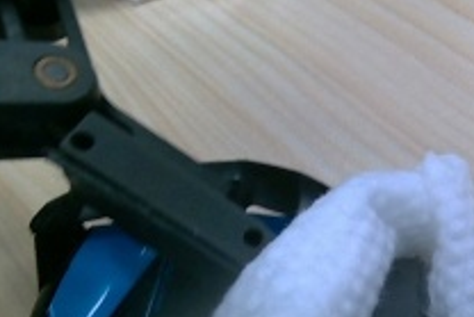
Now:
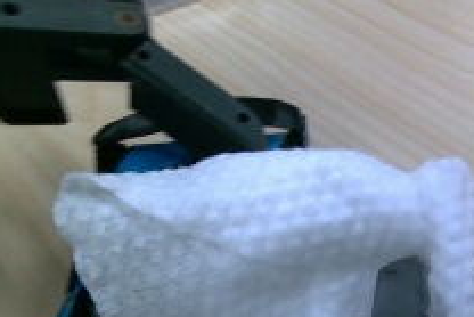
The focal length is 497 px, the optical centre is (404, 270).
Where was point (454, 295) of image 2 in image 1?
moved
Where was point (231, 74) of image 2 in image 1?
[234, 92]
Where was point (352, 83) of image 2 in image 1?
[395, 114]
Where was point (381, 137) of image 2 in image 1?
hidden
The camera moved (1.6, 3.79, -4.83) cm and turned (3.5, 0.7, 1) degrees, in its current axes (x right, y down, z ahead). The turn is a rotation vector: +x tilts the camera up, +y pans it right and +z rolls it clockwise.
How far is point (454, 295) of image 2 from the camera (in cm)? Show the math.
In image 1: it moved, so can't triangulate
Depth by eye ≈ 8.0 cm
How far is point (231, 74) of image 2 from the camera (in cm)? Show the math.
In image 1: (234, 92)
Lens distortion: small
Corrected for the turn = (234, 92) rotated by (-3.5, -0.7, -1) degrees = (228, 128)
Parallax in y = 128 - 74 = 54 px
Pixels from centre = 128 - 270 = -142 px
Depth = (focal length * move down - pixels from centre * move ahead) / parallax = (497 * 3.79 - (-142) * (-4.83)) / 54 = (1883.63 - 685.86) / 54 = 1197.77 / 54 = 22.2 cm
